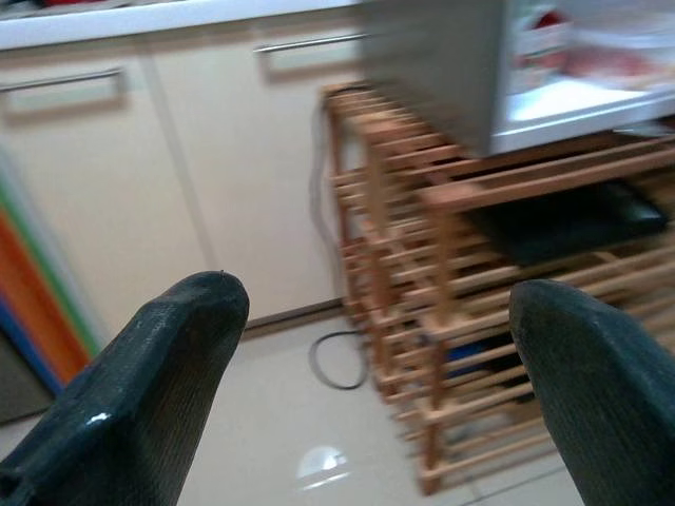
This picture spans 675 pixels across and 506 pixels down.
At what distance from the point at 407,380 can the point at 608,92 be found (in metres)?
0.595

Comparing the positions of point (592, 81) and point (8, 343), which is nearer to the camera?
point (592, 81)

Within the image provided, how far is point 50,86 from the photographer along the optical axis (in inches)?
27.20

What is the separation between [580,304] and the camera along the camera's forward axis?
0.079 m

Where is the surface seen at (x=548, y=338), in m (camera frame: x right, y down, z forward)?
(0.041, 0.017, 0.086)

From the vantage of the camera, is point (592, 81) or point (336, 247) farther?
point (336, 247)

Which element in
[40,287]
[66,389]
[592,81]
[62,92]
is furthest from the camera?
[40,287]

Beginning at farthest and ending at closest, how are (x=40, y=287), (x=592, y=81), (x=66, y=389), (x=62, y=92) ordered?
(x=40, y=287) > (x=62, y=92) > (x=592, y=81) > (x=66, y=389)

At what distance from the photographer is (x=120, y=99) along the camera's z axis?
0.730 m

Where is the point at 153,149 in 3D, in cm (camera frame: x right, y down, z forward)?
(-34.6, -18.9, 78.6)

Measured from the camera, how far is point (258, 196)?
0.890 metres

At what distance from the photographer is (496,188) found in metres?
0.443

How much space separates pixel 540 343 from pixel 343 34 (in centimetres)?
80.6

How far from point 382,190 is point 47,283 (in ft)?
2.248

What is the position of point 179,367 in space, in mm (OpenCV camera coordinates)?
(-27, 19, 71)

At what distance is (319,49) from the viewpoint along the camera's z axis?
77.9 centimetres

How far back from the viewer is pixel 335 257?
40.28 inches

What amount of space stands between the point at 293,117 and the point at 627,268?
24.33 inches

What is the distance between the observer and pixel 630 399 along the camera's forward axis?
62mm

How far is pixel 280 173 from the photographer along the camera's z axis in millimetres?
878

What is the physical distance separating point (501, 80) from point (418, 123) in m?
0.179

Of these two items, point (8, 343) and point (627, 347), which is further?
point (8, 343)

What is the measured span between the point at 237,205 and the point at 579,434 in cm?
86.0
